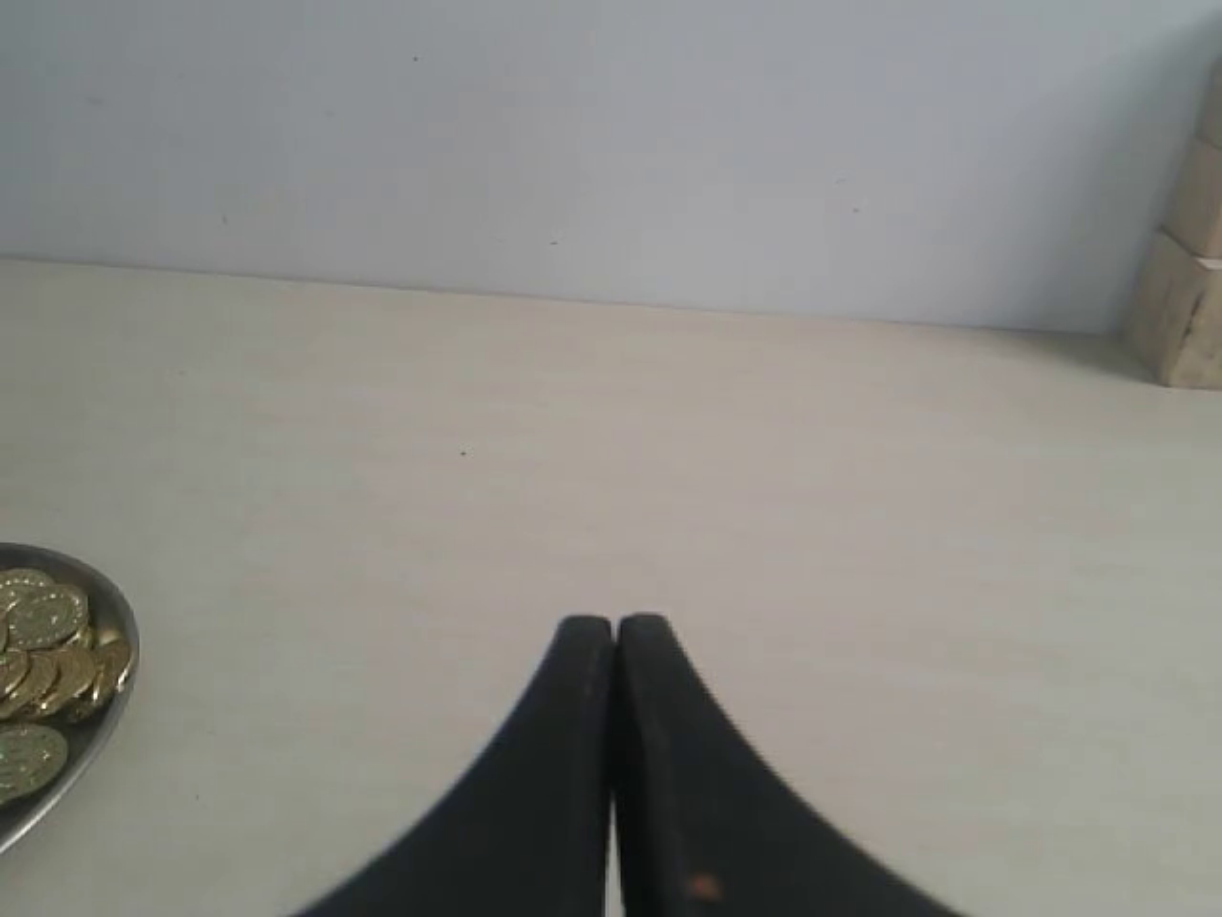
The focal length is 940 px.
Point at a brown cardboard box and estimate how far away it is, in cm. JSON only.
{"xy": [1173, 333], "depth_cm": 60.8}
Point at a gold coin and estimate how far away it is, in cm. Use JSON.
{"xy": [48, 612], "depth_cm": 37.4}
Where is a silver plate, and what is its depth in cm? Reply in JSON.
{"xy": [107, 606], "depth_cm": 37.9}
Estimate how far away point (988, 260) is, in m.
0.65
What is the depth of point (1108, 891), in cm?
30.4
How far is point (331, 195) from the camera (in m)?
0.68
